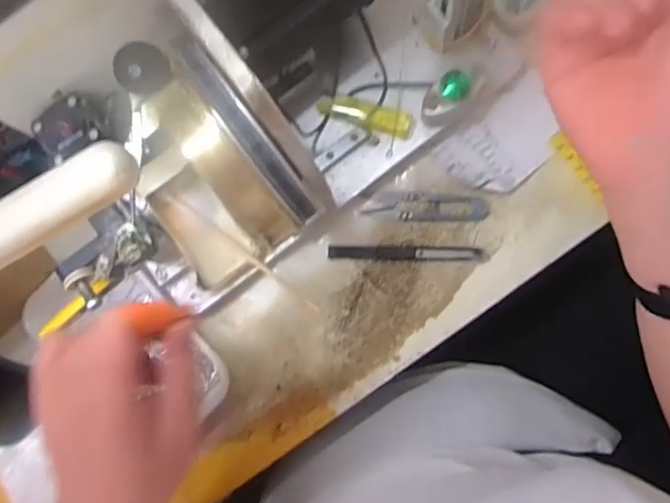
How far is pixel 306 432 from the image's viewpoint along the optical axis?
0.461 m

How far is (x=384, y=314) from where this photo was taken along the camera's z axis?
0.460 meters

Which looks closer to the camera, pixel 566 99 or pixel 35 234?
pixel 35 234

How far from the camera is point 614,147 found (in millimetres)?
291

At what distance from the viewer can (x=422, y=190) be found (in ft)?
1.534

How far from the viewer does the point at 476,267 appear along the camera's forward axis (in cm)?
45.6

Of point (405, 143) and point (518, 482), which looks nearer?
point (518, 482)

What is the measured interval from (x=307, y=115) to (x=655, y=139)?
0.871 feet

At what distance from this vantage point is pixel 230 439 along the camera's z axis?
18.28 inches

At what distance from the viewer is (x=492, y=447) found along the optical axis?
1.506ft

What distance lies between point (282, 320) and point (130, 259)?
15.7 centimetres

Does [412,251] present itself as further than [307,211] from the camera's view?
Yes

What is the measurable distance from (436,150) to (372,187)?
6.4 cm

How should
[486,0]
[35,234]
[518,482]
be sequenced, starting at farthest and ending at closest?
[486,0] → [518,482] → [35,234]

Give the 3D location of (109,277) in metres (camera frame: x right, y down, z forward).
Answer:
(-0.145, 0.017, 0.362)

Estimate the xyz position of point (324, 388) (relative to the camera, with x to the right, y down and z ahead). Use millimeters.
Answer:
(-9, 112, 462)

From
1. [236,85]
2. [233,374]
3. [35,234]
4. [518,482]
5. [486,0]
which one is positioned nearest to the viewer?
[35,234]

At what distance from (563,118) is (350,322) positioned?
0.230 meters

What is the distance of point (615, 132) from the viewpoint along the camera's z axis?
0.945 feet

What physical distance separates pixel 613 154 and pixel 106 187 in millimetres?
248

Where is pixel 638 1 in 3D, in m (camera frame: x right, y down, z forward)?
(0.142, -0.117, 0.264)

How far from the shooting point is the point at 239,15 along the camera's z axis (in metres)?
0.375

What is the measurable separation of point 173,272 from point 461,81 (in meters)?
0.272
